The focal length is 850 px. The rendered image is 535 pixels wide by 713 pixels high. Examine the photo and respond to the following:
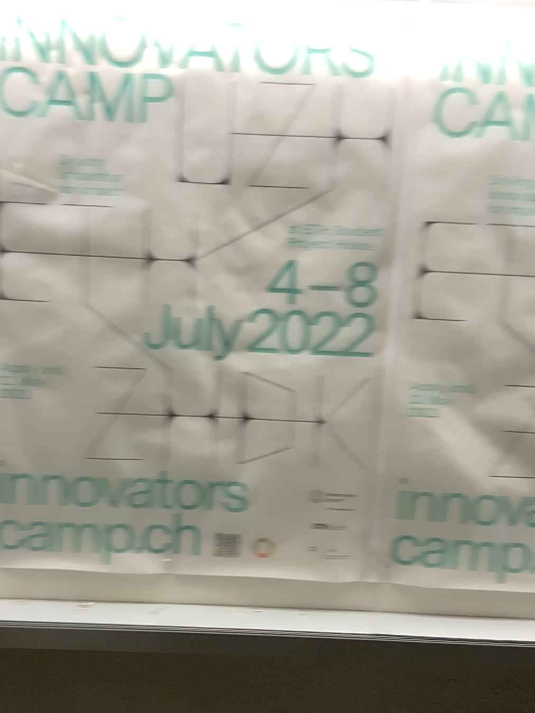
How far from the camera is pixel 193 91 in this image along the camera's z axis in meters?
1.76

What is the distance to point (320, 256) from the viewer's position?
1.81 m

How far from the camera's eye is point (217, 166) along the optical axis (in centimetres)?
178

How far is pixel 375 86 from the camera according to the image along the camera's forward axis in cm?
177

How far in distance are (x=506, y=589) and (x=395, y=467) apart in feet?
1.28

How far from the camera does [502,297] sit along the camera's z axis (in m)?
1.83

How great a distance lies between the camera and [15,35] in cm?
173

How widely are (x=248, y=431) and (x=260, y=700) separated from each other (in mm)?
658

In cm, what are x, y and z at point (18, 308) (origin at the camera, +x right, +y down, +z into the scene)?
(-53, -10, 180)

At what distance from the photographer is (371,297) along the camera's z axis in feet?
5.99

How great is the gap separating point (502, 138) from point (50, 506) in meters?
1.25

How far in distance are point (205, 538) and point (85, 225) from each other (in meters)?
0.73

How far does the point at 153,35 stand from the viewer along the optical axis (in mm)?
1745

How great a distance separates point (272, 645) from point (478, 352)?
2.54 ft

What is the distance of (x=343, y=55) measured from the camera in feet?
5.79

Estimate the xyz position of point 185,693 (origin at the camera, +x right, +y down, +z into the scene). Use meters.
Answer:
(-0.19, 0.79, 1.96)

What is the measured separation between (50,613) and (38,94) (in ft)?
3.62

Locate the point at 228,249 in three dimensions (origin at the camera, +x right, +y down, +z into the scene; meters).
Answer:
(-0.08, -0.23, 1.80)
